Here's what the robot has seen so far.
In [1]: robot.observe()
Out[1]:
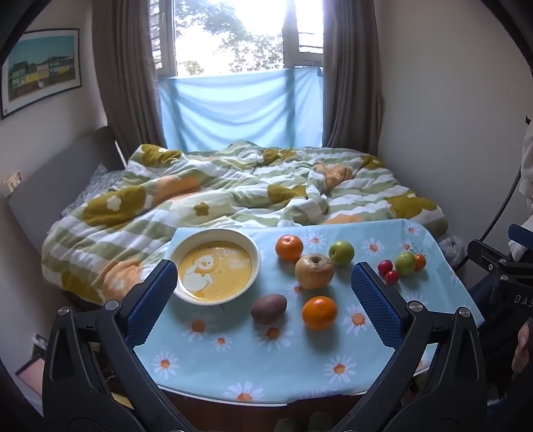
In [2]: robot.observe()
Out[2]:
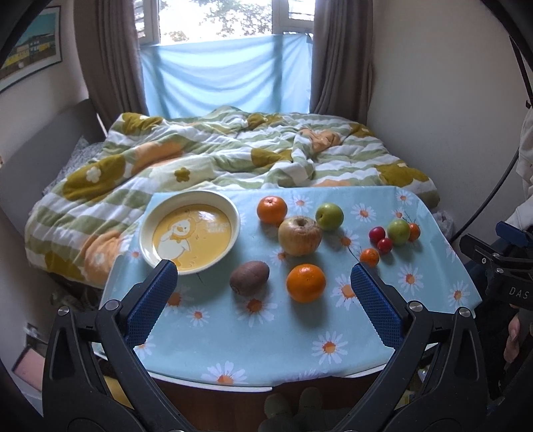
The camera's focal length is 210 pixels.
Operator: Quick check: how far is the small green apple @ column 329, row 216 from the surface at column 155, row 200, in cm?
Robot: 40
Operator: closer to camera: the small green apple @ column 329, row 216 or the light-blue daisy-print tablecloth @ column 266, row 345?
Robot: light-blue daisy-print tablecloth
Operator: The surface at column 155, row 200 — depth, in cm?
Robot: 45
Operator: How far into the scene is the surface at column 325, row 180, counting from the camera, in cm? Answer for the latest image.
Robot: 77
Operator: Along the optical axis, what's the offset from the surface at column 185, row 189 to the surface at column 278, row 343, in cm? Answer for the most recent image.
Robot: -54
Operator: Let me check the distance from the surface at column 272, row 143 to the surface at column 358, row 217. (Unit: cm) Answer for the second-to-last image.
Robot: 112
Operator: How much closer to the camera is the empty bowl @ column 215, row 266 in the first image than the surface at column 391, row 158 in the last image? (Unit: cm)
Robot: 43
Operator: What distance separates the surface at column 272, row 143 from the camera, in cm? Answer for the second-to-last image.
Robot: 166
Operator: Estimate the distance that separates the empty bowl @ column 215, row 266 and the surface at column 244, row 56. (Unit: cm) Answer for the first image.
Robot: 154
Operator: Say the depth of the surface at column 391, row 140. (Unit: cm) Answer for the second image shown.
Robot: 112
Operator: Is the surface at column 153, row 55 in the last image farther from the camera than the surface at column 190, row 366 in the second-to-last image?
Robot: Yes
